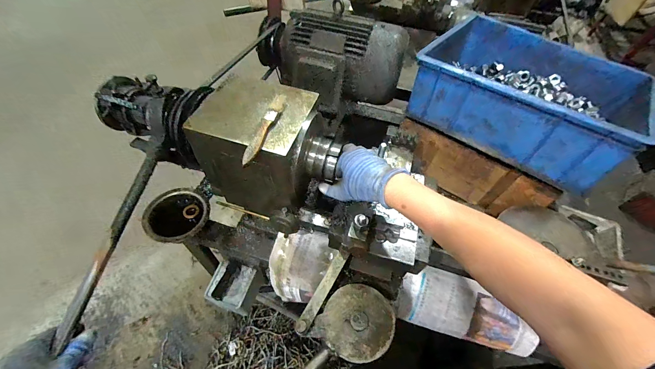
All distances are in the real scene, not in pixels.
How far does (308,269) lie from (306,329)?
0.775ft

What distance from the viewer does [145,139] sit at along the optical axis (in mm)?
529

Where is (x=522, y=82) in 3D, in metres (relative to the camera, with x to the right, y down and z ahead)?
(0.446, -0.234, 0.638)

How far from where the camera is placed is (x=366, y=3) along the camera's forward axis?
1.22 meters

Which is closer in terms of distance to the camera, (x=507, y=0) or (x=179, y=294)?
(x=507, y=0)

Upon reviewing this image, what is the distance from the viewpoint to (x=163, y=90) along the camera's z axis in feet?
1.63

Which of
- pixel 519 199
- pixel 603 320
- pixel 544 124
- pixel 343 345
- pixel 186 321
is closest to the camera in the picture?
pixel 603 320

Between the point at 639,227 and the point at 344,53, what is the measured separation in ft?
7.17

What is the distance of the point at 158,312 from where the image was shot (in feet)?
3.91

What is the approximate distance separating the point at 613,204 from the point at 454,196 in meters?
1.72

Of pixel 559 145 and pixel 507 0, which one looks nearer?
pixel 559 145

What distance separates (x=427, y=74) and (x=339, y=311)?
0.48m

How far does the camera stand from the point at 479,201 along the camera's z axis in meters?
0.68

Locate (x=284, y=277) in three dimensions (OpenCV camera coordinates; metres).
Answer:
(-0.096, 0.210, 0.628)

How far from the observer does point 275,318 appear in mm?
1128

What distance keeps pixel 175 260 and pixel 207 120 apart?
1.13 metres

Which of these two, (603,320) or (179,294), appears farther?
(179,294)

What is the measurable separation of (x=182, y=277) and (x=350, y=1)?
1.46 m

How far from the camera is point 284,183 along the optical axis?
46.0cm

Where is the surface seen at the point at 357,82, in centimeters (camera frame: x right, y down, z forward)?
(7.5, -25.3, 69.3)

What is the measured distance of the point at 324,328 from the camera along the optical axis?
387mm

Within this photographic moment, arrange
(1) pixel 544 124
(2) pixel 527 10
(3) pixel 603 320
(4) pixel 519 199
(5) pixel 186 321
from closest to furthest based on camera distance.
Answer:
(3) pixel 603 320
(1) pixel 544 124
(4) pixel 519 199
(2) pixel 527 10
(5) pixel 186 321

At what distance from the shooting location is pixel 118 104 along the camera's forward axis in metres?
0.52
